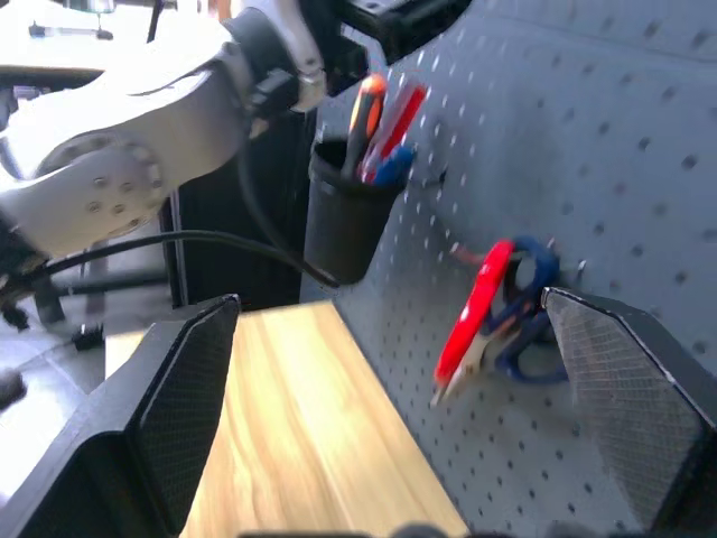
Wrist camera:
Question: Tell me: the spot at x=49, y=138 or the spot at x=398, y=113, which is nearer the camera?
Answer: The spot at x=49, y=138.

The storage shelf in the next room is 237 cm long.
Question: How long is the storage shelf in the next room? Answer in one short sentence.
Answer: The storage shelf is 237 cm long.

Question: Measure the black cup at x=344, y=206 to the spot at x=398, y=113, straight line. Report lengths in inches.
Answer: 3 inches.

Question: How far from the camera would you say the spot at x=314, y=185 is in inches?
Answer: 14 inches.

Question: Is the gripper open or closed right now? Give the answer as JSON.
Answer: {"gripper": "open"}

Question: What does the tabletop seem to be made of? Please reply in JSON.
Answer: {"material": "wood"}

Question: distance camera the black cup at x=344, y=206
Report lengths in inches.
Answer: 13 inches.

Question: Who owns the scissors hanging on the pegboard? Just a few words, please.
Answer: Can't tell from the photo.

